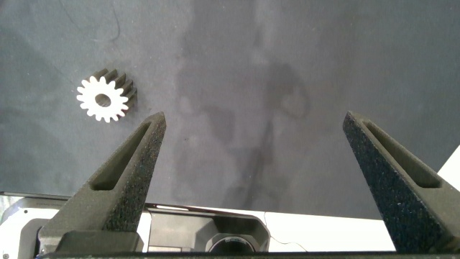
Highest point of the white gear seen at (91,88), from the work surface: 0.034 metres
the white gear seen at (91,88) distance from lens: 0.229 metres
